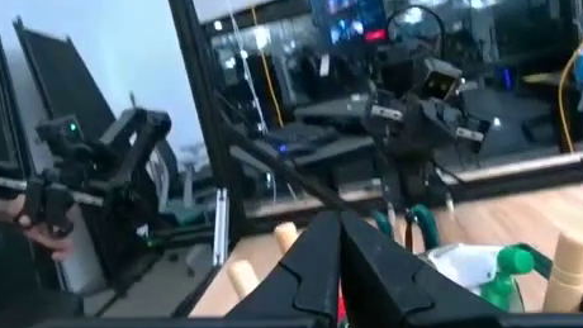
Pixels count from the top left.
> Is the green spray bottle at (x=511, y=262) nearer to the camera than the point at (x=511, y=61), or the other way round? Answer in JSON.
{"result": "green spray bottle at (x=511, y=262)"}
> Can you tell how far the point at (x=298, y=199) is from the camera, in feet? No need to be exact. Answer in JSON.
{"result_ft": 3}
> please estimate depth for the point at (x=530, y=47)
(Unit: feet) No need to be exact. Answer in JSON.
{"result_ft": 12}
